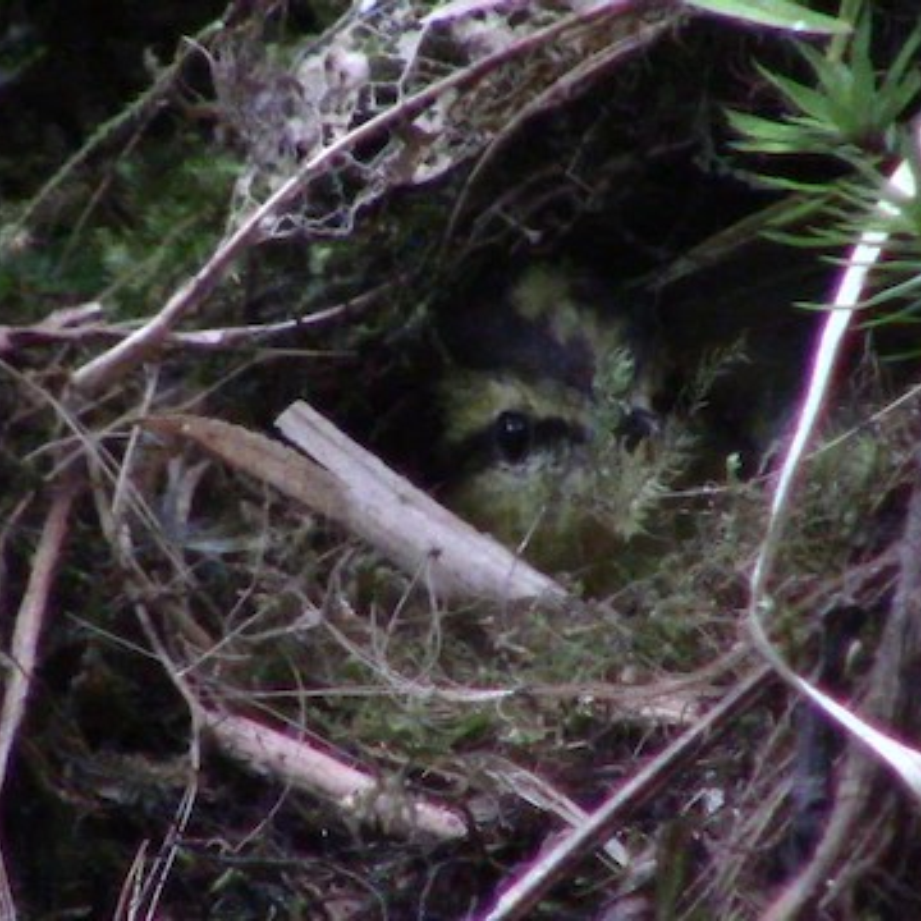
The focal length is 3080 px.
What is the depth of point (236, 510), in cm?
34.7
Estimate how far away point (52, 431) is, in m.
0.338
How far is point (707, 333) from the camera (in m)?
0.388
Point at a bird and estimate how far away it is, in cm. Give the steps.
Pixel: (551, 415)
Endpoints: (533, 264), (571, 569)
Size in pixels = sqrt((571 - 533)^2 + (569 - 264)^2) = 307 px
Physical size: about 3.8 cm
Distance from the camera = focal length * physical size / size in pixels = 3080 * 3.8 / 307 = 38.1 cm
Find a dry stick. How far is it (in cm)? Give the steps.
Pixel: (333, 781)
Endpoints: (205, 725), (461, 837)
Size in pixels = sqrt((461 - 205)^2 + (837 - 725)^2) = 279 px
Physical size: about 2.8 cm
Distance from the camera = focal length * physical size / size in pixels = 3080 * 2.8 / 279 = 30.9 cm
